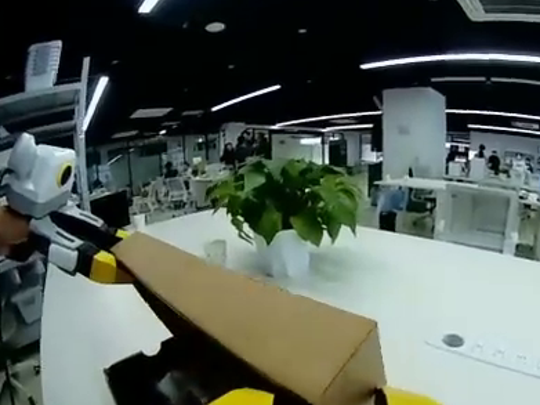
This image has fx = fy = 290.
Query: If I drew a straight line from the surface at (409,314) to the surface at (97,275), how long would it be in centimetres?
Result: 52.1
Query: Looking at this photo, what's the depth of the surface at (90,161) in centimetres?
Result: 595.6
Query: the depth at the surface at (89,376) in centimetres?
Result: 36.4
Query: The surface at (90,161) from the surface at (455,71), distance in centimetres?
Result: 770.3
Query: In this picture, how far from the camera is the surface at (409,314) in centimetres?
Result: 48.4
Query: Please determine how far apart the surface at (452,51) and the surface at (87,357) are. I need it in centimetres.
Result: 445.0
